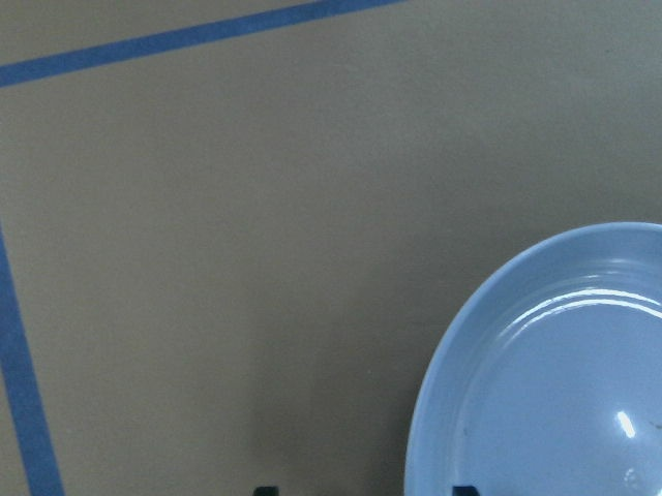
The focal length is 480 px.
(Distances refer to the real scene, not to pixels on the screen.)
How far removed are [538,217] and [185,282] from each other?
15.6 cm

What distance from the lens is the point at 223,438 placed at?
0.17 metres

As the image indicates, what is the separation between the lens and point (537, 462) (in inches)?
7.26

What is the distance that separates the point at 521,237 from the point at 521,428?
8.1 centimetres

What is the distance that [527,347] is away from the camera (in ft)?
0.64

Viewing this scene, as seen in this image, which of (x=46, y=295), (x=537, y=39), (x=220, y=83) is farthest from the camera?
(x=537, y=39)

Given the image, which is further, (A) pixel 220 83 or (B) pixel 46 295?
(A) pixel 220 83

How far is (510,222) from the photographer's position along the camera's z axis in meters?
0.21

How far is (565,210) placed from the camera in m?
0.22

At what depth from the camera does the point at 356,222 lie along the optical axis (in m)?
0.20

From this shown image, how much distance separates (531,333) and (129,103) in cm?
19.1

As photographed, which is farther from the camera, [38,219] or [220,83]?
[220,83]

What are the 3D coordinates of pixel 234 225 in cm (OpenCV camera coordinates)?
(-3.9, -1.0, 19.5)

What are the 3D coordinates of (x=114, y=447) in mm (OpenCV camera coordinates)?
(-76, 69, 169)

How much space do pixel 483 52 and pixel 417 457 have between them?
7.39 inches

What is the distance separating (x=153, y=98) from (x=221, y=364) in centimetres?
11.4

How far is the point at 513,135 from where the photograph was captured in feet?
0.74

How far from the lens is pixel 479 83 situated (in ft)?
0.76

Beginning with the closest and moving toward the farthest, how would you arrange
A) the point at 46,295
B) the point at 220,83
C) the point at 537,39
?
the point at 46,295 < the point at 220,83 < the point at 537,39

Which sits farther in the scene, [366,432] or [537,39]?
[537,39]

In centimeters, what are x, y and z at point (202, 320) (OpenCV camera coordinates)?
(-4.9, 2.7, 18.4)

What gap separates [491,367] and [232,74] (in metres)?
0.17

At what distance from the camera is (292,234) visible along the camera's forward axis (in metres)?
0.20
